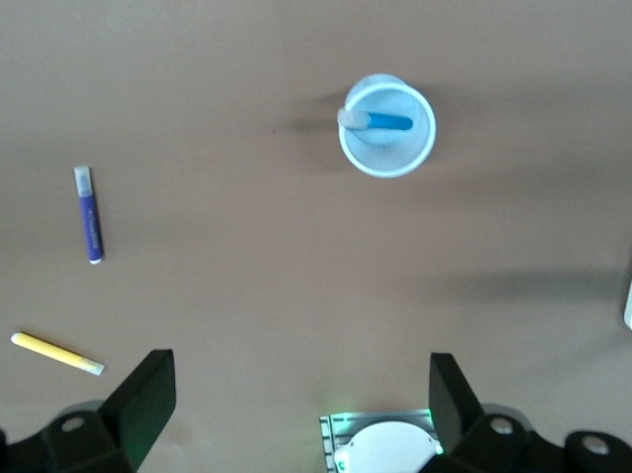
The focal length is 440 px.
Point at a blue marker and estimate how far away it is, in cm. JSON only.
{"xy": [89, 212], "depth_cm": 54.1}
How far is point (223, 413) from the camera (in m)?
0.69
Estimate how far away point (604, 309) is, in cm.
59.7
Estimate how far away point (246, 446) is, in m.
0.71
